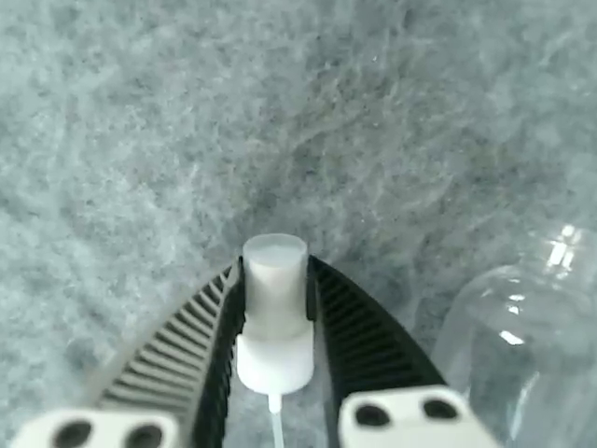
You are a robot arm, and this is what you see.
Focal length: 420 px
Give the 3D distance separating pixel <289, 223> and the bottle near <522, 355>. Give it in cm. Around 8.5cm, point to point.
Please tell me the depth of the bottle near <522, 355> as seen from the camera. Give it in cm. 13.3cm, roughly.
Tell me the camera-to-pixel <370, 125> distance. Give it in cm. It's about 12.0cm away.
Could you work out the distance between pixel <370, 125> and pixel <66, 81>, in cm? ~8.7cm
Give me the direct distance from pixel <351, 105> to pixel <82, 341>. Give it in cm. Roughly 11.0cm.
